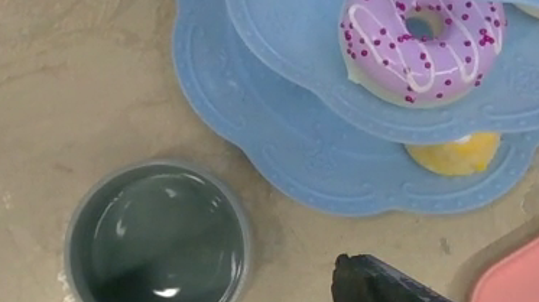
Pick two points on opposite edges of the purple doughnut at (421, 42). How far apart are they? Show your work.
Physical size ≈ 6.3 cm
Opposite edges: (344, 15), (488, 69)
Size in pixels = sqrt((488 - 344)^2 + (69 - 15)^2) = 154 px
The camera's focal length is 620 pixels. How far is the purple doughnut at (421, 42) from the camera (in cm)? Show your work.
Distance from the camera = focal length * physical size / size in pixels = 620 * 6.3 / 154 = 25.4 cm
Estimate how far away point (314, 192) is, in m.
0.36
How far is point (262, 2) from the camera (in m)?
0.29
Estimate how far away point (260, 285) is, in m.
0.38
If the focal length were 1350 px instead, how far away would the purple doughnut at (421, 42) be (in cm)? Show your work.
Distance from the camera = focal length * physical size / size in pixels = 1350 * 6.3 / 154 = 55.2 cm
